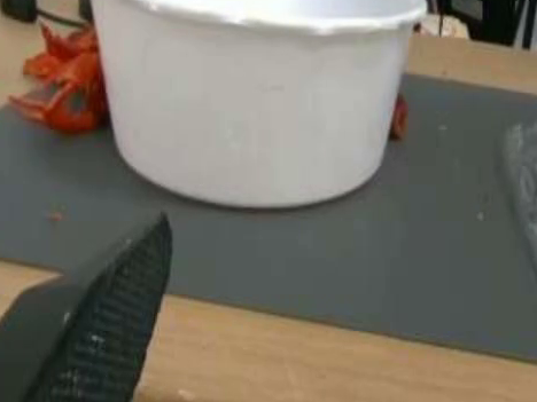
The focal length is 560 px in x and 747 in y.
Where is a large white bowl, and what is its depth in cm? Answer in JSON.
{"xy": [256, 63], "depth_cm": 28.8}
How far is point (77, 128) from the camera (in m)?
0.387
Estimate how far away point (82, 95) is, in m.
0.386
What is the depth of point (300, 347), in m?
0.242
